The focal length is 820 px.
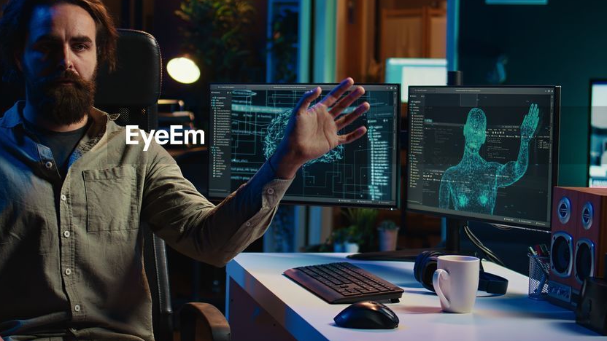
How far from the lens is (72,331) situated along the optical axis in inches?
65.9

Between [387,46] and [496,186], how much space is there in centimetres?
535

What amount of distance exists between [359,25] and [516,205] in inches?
196

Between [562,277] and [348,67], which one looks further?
[348,67]

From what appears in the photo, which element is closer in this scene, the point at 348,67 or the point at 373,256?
the point at 373,256

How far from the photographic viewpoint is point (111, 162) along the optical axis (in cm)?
181

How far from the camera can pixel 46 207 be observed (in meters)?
1.70

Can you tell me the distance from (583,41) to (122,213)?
13.4 feet

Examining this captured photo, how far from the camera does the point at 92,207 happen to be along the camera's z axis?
174 cm

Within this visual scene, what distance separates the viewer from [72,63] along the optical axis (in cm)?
179

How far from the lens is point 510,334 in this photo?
1.53 metres

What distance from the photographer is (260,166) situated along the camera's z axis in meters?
2.42

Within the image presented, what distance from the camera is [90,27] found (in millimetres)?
1838

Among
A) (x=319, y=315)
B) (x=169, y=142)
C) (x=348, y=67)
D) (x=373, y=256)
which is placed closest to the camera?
(x=319, y=315)

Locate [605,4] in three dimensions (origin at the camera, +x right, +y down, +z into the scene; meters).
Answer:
(1.85, -1.03, 5.14)

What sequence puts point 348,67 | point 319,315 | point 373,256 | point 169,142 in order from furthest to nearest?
1. point 348,67
2. point 169,142
3. point 373,256
4. point 319,315

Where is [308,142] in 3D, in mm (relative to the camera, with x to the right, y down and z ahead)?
(10, -56, 1631)

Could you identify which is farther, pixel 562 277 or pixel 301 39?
pixel 301 39

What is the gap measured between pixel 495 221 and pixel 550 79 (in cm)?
340

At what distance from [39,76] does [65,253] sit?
1.31 feet

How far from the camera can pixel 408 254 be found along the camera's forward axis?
230 centimetres

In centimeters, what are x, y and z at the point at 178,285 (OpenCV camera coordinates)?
(-74, 69, 486)

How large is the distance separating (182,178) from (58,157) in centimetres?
29
